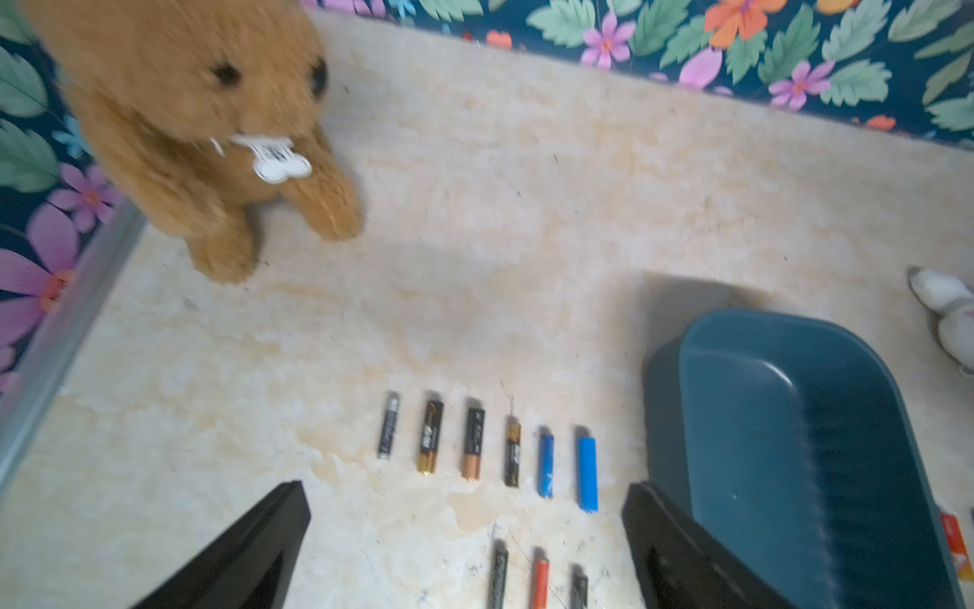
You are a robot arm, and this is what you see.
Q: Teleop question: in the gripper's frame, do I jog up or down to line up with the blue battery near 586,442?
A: down
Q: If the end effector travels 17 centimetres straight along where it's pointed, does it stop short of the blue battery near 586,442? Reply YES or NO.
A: NO
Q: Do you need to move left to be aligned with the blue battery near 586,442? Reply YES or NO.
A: NO
